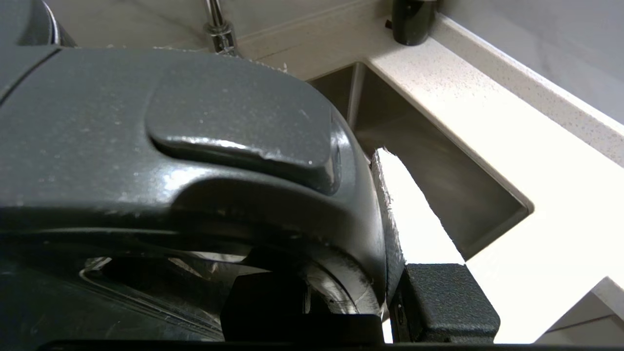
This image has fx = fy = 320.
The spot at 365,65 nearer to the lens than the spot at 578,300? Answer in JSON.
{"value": false}
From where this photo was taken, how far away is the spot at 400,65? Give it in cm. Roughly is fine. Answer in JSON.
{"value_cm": 59}
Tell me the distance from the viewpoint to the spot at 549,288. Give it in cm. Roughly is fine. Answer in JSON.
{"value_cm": 38}
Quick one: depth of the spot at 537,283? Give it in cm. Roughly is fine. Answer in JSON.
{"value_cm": 38}
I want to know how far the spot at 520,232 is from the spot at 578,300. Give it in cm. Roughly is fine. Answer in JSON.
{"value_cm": 9}
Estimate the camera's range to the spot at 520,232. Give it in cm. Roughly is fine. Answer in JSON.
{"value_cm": 42}
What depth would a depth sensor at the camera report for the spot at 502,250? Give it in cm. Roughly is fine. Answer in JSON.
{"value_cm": 41}
